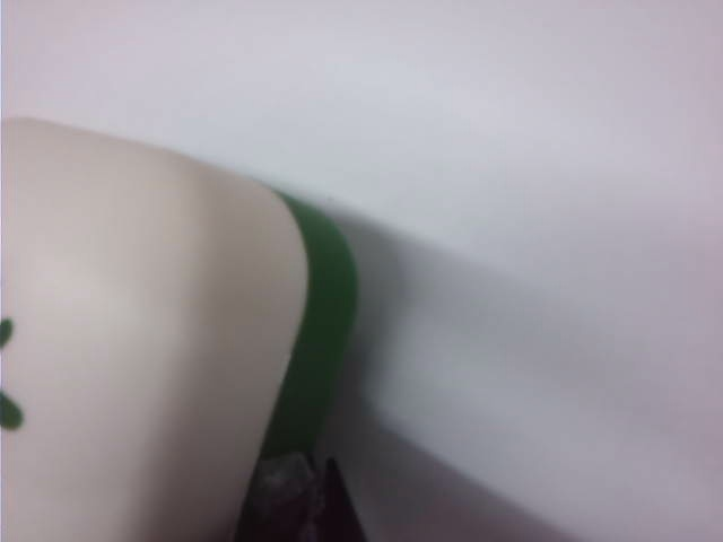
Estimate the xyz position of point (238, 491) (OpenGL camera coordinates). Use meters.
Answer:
(-0.020, -0.034, -0.078)

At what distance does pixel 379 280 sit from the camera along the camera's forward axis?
133mm

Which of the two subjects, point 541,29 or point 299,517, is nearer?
point 299,517

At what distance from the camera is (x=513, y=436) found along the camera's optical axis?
0.12m

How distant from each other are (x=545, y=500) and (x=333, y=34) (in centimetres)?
12.9

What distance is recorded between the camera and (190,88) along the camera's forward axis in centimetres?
15.8

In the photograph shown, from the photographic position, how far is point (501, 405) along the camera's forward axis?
0.12m

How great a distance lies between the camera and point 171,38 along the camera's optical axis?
0.16m

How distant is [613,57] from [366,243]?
0.234ft

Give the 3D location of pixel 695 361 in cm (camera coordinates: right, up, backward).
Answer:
(6.8, -1.9, -10.7)

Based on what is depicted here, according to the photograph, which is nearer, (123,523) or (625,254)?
(123,523)

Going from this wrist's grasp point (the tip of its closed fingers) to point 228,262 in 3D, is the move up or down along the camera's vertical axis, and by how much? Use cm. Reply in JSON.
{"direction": "up", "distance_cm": 3.8}

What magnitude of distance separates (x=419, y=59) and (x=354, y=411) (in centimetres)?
9.2

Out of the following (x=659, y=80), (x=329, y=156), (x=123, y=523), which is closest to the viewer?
(x=123, y=523)

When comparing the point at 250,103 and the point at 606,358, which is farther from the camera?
the point at 250,103

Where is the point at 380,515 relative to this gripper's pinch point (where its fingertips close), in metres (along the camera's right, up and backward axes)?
(0.012, -0.024, -0.033)

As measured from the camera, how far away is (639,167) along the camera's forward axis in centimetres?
11.3

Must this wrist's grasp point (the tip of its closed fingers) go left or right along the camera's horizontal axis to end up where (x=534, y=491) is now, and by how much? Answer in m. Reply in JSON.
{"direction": "right", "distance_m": 0.047}

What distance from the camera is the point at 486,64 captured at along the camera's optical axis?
0.13 metres

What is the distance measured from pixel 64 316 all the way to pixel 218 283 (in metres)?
0.02

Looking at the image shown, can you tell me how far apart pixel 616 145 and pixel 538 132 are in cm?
1.7

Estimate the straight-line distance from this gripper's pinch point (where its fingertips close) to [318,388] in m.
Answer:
0.02

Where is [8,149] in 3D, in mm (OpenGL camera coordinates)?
(-54, 18, -77)

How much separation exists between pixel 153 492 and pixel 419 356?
0.07m

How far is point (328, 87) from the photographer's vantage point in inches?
5.55

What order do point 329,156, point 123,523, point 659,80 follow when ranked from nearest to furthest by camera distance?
point 123,523, point 659,80, point 329,156

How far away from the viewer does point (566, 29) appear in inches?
4.71
